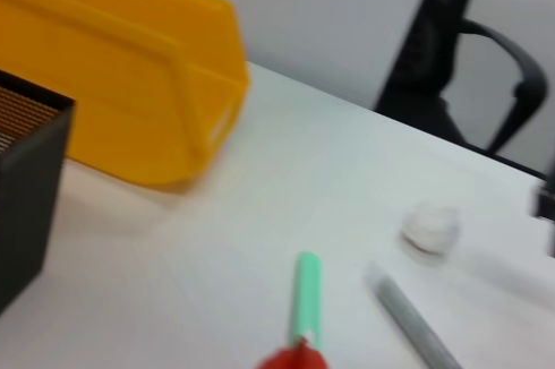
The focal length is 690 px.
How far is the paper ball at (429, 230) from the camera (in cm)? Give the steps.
Actual span ≈ 3.8 cm
Endpoints: (426, 253), (434, 205)
Span in the image = sqrt((434 - 426)^2 + (253 - 205)^2) = 49 px
Distance from the camera = focal length * actual span / span in the image = 690 * 3.8 / 49 = 53.5 cm
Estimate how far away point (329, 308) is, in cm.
44.1
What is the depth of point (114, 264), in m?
0.417
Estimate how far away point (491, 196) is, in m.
0.671
